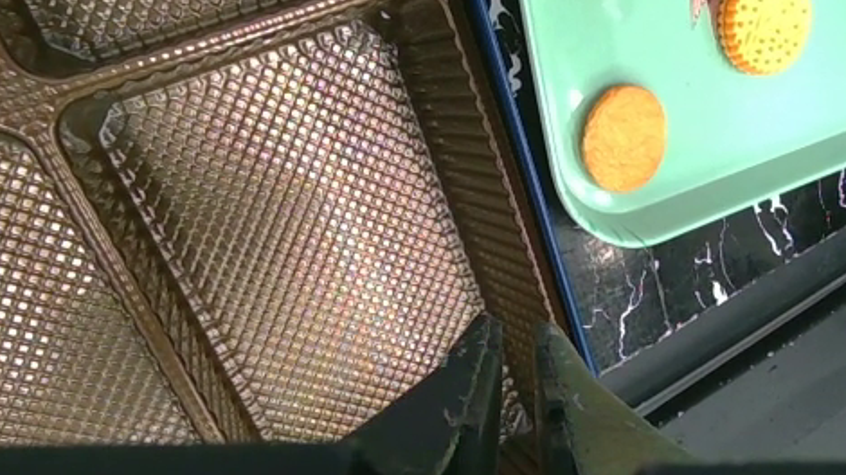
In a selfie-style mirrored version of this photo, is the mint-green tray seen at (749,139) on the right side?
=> No
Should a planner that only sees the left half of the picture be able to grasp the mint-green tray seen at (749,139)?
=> No
